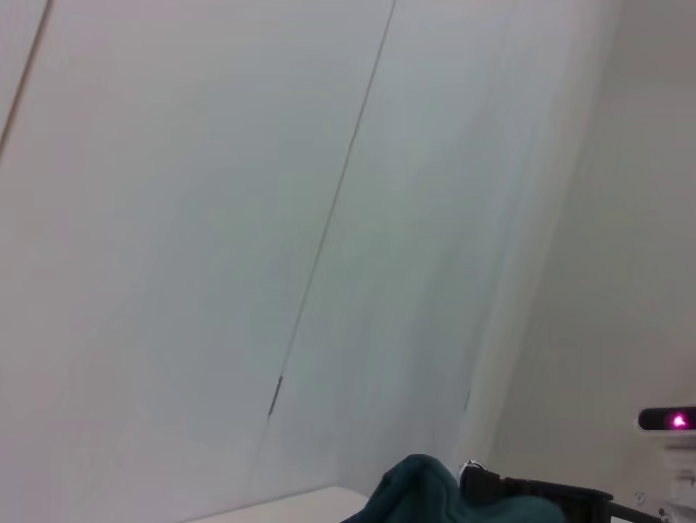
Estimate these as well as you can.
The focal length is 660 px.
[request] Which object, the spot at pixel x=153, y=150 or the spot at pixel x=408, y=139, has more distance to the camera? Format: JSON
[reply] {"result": "spot at pixel x=408, y=139"}
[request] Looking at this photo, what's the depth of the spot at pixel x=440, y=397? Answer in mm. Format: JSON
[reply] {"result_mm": 1185}
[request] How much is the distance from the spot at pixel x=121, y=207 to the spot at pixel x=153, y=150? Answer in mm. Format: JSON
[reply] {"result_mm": 48}
